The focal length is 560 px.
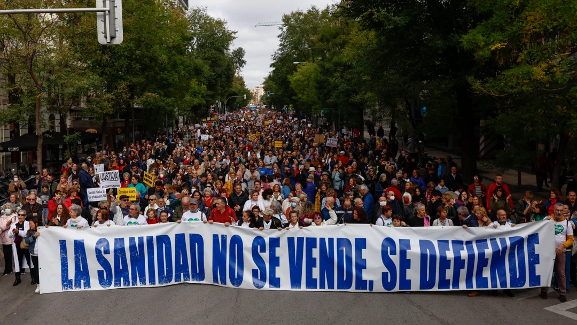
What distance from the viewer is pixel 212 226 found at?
9000 mm

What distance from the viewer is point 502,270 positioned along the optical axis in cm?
866

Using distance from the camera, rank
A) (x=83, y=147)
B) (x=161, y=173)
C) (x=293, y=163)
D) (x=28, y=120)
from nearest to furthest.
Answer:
(x=161, y=173) < (x=293, y=163) < (x=28, y=120) < (x=83, y=147)

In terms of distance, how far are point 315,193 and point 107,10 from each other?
703 centimetres

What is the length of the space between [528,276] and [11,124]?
29621mm

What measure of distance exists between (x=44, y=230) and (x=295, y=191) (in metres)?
5.65

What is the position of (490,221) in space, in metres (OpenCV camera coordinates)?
(3.43, 1.00, 9.53)

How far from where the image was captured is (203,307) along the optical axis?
8062 mm

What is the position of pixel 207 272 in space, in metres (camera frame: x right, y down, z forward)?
(-1.30, 1.76, 9.02)

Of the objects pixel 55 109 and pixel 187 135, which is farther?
pixel 187 135

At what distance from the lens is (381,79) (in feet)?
66.7

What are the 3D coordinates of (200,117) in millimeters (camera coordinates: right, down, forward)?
(-11002, -5551, 69938)

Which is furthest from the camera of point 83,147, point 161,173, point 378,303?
point 83,147

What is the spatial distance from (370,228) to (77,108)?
109 ft

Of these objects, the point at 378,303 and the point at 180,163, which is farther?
the point at 180,163

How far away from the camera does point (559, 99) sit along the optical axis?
12.4m

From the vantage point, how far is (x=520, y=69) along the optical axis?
38.9 feet

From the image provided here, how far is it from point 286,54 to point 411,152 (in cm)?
4211

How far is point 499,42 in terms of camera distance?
1264cm

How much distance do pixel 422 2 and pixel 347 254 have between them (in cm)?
1137

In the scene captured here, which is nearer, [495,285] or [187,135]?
[495,285]

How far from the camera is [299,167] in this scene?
1791 cm

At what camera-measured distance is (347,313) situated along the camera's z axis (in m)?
7.85
